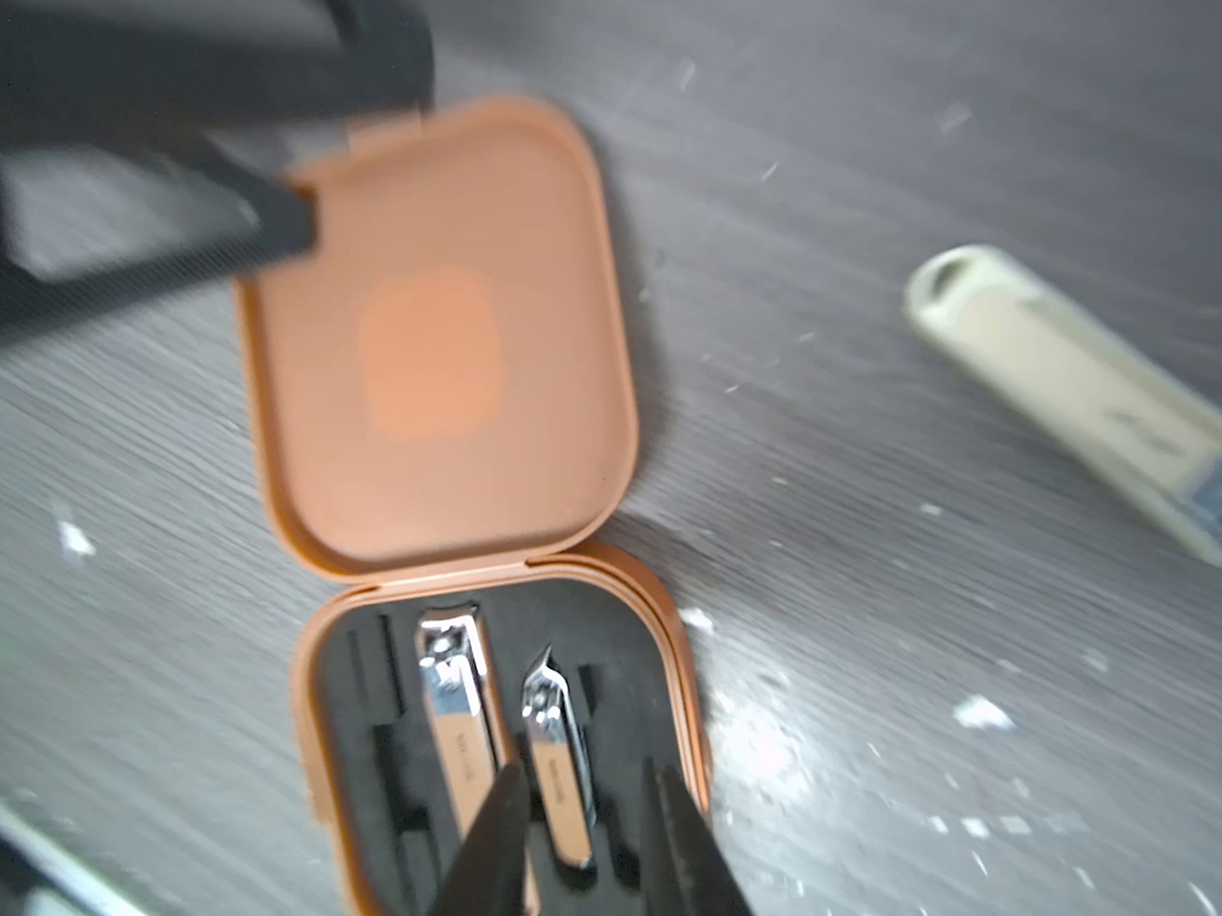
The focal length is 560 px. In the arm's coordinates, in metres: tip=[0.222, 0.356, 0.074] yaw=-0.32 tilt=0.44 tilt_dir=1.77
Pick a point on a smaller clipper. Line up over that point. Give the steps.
Smaller clipper: pixel (559, 759)
Where the gripper would land: (652, 666)
Gap right in the image ≈ -0.024 m
Gap up in the image ≈ -0.025 m
Image right, in the arm's axes = (cos(yaw), sin(yaw)) = (cos(-0.32), sin(-0.32)) = (0.949, -0.315)
Image up, in the arm's axes = (-sin(yaw), cos(yaw)) = (0.315, 0.949)
Move = gap right × image right + gap up × image up = -0.024 × (0.949, -0.315) + (-0.025) × (0.315, 0.949) = (-0.031, -0.016) m
New position = tip + move = (0.222, 0.356) + (-0.031, -0.016) = (0.191, 0.340) m
Length of the move = √((-0.031)² + (-0.016)²) = 0.035 m
Lined up before the move (within 0.02 m)? 0.035 ≥ 0.02, so no
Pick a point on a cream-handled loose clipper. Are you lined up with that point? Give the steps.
Cream-handled loose clipper: pixel (1107, 414)
Where the gripper would land: (652, 666)
Gap right in the image ≈ 0.095 m
Gap up in the image ≈ 0.059 m
Image right, in the arm's axes = (cos(yaw), sin(yaw)) = (cos(-0.32), sin(-0.32)) = (0.949, -0.315)
Image up, in the arm's axes = (-sin(yaw), cos(yaw)) = (0.315, 0.949)
Move = gap right × image right + gap up × image up = 0.095 × (0.949, -0.315) + 0.059 × (0.315, 0.949) = (0.109, 0.026) m
New position = tip + move = (0.222, 0.356) + (0.109, 0.026) = (0.331, 0.382) m
Length of the move = √(0.109² + 0.026²) = 0.112 m
Lined up (within 0.02 m)? 0.112 ≥ 0.02, so no
